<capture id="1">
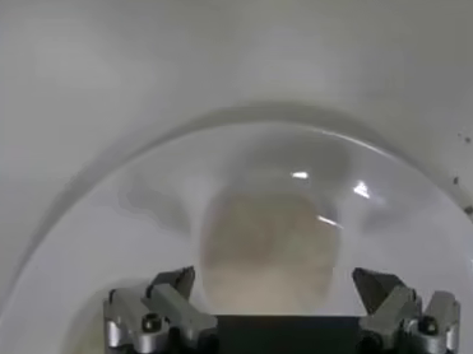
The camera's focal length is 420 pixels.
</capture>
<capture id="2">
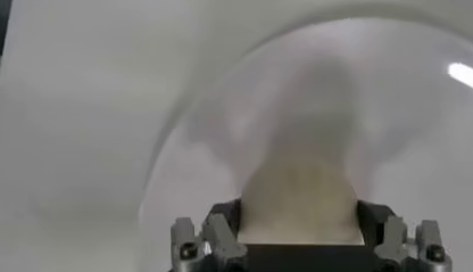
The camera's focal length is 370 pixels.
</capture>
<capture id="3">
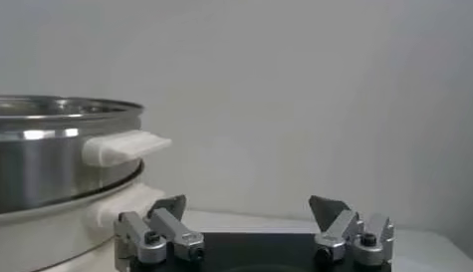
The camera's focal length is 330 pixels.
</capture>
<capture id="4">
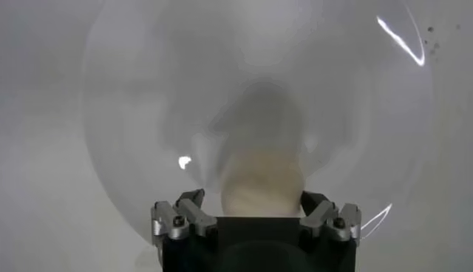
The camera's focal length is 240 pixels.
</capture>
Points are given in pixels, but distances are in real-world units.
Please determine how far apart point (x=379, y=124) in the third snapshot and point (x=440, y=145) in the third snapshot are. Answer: ~0.117 metres
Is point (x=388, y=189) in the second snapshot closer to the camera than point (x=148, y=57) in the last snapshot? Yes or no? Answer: No
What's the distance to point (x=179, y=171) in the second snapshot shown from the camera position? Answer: ~0.259 metres
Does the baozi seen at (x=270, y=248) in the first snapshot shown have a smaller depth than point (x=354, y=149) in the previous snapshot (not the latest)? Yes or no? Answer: Yes
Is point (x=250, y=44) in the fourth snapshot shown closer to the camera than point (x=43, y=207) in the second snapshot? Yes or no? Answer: Yes
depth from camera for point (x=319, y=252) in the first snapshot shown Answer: ~0.266 metres
